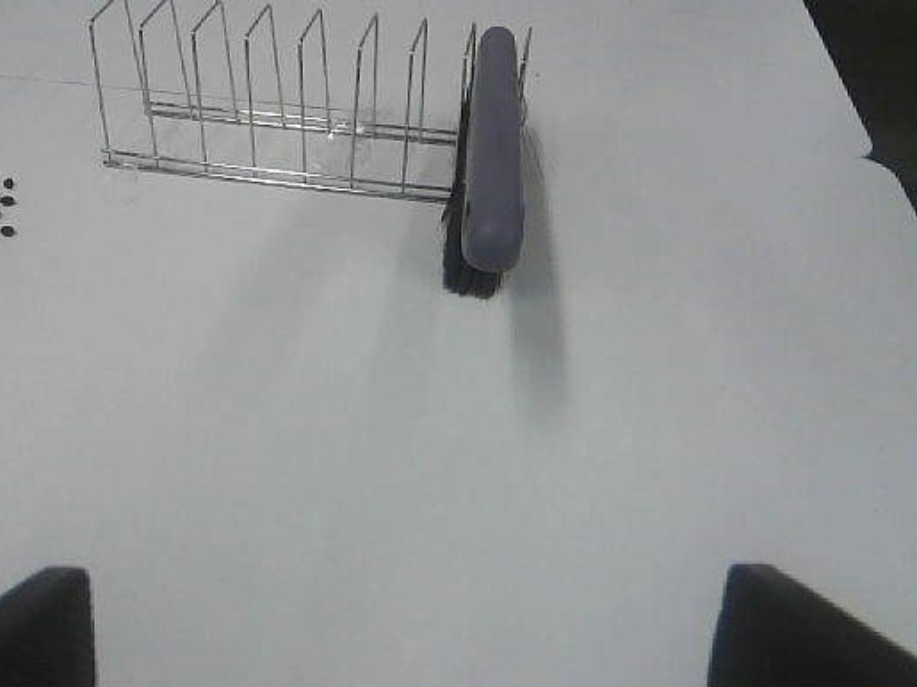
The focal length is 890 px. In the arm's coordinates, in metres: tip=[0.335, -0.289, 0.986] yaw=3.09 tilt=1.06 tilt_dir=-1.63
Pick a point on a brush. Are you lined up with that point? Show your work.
Brush: at (488, 161)
Going straight down, the gripper lands: below the picture
Offset right in the picture ≈ 0.050 m
Offset up in the picture ≈ 0.316 m
Picture right, in the arm's axes = (cos(yaw), sin(yaw)) = (cos(3.09), sin(3.09)) = (-0.999, 0.052)
Picture up, in the arm's axes = (-sin(yaw), cos(yaw)) = (-0.052, -0.999)
Move = offset right × picture right + offset up × picture up = 0.050 × (-0.999, 0.052) + 0.316 × (-0.052, -0.999) = (-0.066, -0.313) m
Goal = tip + move = (0.335, -0.289) + (-0.066, -0.313) = (0.269, -0.602) m
Length of the move = √((-0.066)² + (-0.313)²) = 0.320 m
Lined up (within 0.02 m)? 0.320 ≥ 0.02, so no
